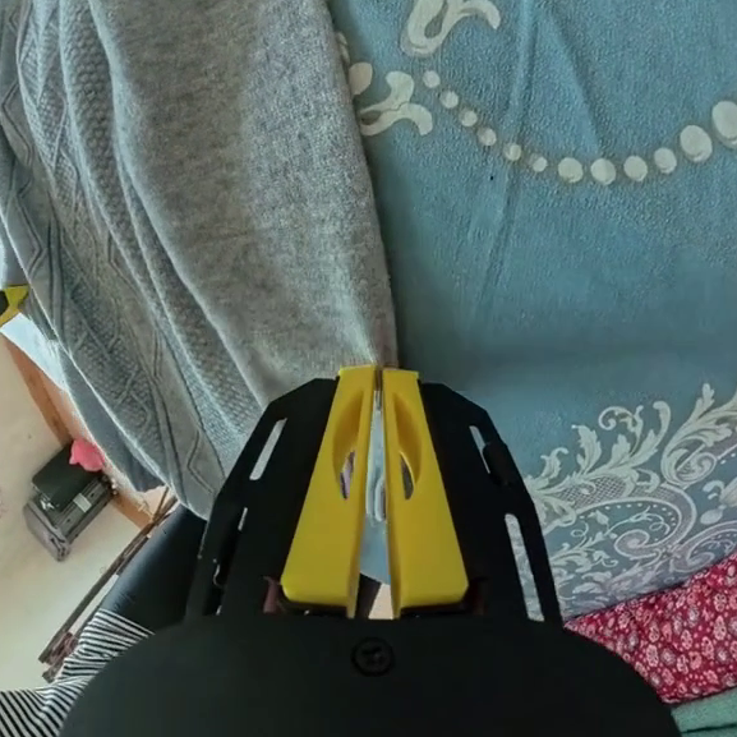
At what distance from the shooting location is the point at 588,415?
206 millimetres

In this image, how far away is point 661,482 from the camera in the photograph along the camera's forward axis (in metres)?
0.208

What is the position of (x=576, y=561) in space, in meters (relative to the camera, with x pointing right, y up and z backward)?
(0.205, -0.188, -0.284)

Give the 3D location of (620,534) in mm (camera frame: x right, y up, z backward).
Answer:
(224, -146, -249)

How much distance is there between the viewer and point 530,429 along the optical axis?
0.227 meters

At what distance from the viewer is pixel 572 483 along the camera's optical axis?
9.50 inches

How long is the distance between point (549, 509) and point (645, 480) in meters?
0.083

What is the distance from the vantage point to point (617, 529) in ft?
0.811

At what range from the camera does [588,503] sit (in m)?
0.245

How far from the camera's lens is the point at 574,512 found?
0.255 m

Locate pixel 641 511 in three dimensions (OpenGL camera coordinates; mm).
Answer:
(226, -116, -229)

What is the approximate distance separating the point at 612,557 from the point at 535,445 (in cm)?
17.5

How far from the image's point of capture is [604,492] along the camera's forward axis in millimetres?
234

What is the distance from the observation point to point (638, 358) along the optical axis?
0.175 meters
